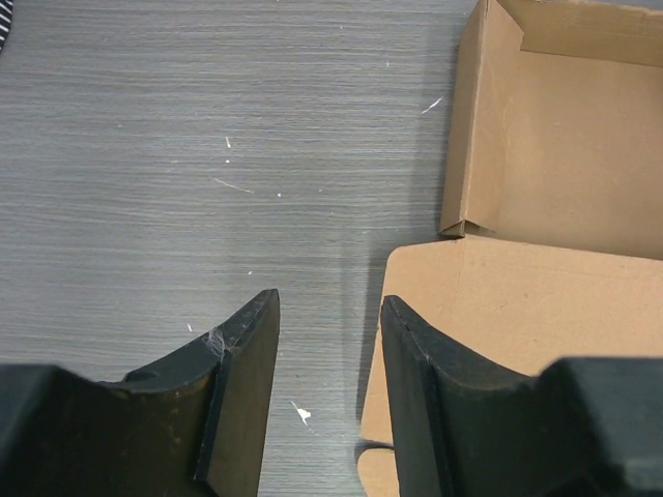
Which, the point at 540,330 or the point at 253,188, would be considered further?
the point at 253,188

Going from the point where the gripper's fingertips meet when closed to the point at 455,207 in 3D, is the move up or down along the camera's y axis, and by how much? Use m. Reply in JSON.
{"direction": "up", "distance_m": 0.050}

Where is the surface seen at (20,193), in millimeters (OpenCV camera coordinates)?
(-280, -52, 361)

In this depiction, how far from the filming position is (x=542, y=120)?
0.362 metres

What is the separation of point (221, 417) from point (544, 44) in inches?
16.13

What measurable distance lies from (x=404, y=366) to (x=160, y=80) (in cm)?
37.2

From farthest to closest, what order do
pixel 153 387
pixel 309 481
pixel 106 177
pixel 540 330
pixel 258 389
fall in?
pixel 106 177
pixel 309 481
pixel 540 330
pixel 258 389
pixel 153 387

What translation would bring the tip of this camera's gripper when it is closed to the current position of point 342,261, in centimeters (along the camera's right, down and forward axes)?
(1.1, -0.7, 20.3)

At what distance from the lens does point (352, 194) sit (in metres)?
0.358

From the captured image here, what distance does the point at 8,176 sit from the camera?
362 millimetres

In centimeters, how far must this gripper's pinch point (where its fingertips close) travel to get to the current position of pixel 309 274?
20.3

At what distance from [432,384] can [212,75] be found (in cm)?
37.2

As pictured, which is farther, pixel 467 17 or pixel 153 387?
pixel 467 17

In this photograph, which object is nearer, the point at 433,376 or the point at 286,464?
the point at 433,376

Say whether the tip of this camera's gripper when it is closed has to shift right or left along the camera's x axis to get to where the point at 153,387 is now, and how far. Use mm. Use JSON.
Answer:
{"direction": "left", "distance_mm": 25}

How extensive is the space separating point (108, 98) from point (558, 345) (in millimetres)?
432

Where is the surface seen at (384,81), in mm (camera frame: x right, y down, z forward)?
(48, -154, 368)

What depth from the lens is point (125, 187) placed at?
36.0 cm

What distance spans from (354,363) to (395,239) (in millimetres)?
112

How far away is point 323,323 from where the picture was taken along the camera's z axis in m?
0.348

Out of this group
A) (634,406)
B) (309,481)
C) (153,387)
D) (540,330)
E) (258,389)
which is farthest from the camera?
(309,481)

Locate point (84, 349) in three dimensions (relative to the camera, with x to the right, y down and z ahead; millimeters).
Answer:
(-214, 85, 347)

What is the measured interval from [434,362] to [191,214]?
315 millimetres

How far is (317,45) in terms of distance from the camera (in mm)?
372

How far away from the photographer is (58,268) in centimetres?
35.4

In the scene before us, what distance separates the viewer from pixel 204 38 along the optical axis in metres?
0.373

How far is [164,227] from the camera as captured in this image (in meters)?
0.357
